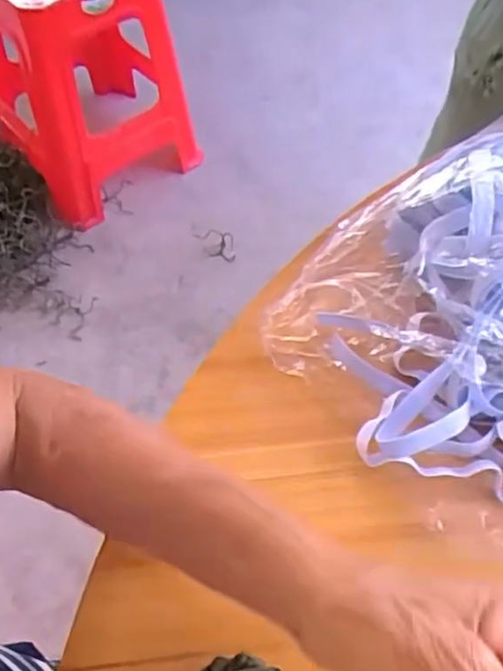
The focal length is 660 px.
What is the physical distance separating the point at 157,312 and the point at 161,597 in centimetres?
111.6

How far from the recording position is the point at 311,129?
1.869 m

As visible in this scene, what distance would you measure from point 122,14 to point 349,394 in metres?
1.208

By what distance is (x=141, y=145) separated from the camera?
156.8 cm

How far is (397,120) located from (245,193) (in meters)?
0.500

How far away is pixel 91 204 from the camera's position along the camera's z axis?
1.546 m

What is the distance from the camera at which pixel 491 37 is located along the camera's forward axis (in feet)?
2.375

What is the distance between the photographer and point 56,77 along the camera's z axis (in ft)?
4.740

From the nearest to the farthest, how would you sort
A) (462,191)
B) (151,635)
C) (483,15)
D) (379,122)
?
(151,635)
(462,191)
(483,15)
(379,122)

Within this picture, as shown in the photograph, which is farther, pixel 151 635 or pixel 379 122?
pixel 379 122

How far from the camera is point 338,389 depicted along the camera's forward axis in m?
0.413

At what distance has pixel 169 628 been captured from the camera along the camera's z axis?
33.2 centimetres

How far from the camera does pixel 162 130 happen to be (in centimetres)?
159.0

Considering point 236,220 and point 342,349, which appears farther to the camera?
point 236,220

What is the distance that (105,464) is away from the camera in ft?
1.004

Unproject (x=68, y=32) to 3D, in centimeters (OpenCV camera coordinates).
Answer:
(-36.8, -60.2, 138.2)

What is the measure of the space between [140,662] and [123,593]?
36 millimetres

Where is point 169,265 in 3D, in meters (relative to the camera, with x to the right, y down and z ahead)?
(-0.189, -0.158, 1.532)

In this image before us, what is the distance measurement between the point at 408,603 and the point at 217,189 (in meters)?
1.421

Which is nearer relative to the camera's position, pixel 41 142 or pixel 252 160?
pixel 41 142

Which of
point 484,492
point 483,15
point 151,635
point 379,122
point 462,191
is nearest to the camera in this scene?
point 151,635

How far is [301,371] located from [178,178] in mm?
1277

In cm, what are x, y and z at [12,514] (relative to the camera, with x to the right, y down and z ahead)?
(-39.8, 29.9, 107.0)
